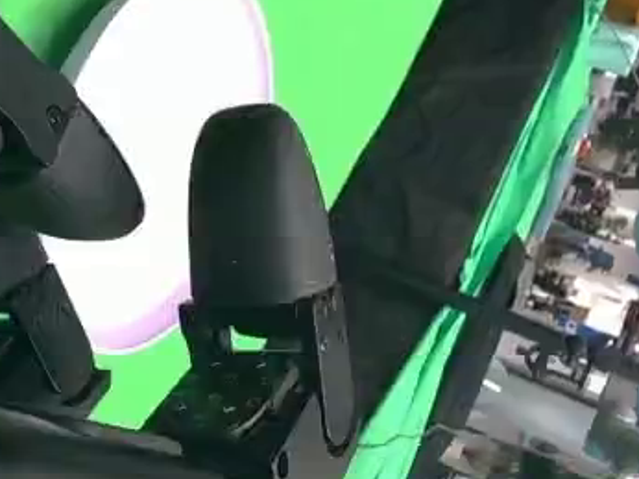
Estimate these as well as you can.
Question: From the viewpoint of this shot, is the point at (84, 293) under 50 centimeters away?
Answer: Yes

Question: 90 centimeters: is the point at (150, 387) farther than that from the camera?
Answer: No

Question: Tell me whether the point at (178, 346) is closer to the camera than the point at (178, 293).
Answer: No

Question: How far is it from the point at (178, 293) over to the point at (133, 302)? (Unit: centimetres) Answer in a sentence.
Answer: A string stretched from the point at (178, 293) to the point at (133, 302) would measure 3.2 centimeters.

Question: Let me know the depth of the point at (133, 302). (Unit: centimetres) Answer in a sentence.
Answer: The point at (133, 302) sits 32.2 centimeters from the camera.

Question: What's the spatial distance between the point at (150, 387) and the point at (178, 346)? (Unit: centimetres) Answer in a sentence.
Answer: The vector from the point at (150, 387) to the point at (178, 346) has a length of 3.1 centimeters.

